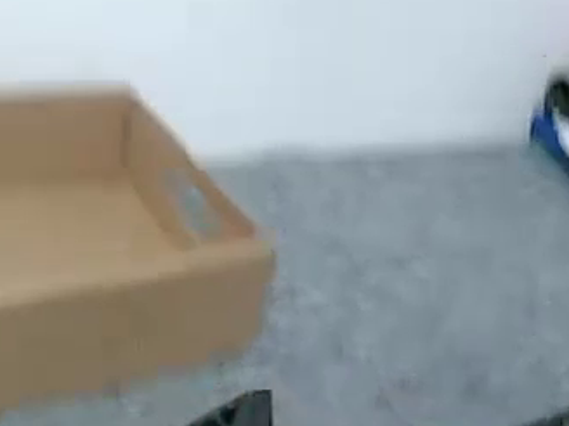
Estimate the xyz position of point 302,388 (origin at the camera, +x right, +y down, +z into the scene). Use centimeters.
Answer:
(0.9, 9.2, 40.4)

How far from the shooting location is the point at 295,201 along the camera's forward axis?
56.6 centimetres

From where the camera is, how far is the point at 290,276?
48.7 centimetres

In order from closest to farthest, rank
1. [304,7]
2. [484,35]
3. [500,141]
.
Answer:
[304,7], [484,35], [500,141]

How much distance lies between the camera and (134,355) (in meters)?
0.373

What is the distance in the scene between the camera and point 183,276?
1.185 feet

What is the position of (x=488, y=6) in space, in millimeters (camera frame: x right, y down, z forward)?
(164, -165, 638)

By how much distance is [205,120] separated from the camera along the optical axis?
57.6 centimetres

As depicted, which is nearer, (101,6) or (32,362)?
(32,362)

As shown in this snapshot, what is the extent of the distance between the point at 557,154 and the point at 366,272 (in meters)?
0.293

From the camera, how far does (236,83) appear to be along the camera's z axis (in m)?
0.573

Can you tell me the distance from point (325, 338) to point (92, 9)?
24.8 cm

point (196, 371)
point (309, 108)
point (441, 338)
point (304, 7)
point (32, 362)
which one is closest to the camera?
point (32, 362)

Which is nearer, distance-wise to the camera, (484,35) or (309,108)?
(309,108)

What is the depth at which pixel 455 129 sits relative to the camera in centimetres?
69.1

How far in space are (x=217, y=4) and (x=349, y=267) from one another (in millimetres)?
195

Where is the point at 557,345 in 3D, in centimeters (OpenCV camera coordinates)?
(17.1, 8.3, 47.9)

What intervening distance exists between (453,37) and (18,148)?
13.68 inches

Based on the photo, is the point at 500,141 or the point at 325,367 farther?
the point at 500,141

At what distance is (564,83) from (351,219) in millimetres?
279

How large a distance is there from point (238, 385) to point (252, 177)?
21.8cm

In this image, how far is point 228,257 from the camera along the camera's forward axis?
1.218 feet

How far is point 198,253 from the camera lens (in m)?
0.367
